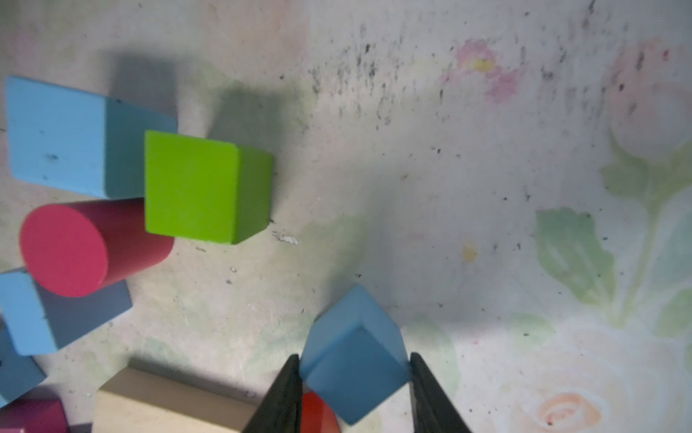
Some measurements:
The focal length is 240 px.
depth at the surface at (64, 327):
9 cm.
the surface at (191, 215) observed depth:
8 cm.
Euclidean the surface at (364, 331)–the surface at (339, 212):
5 cm.
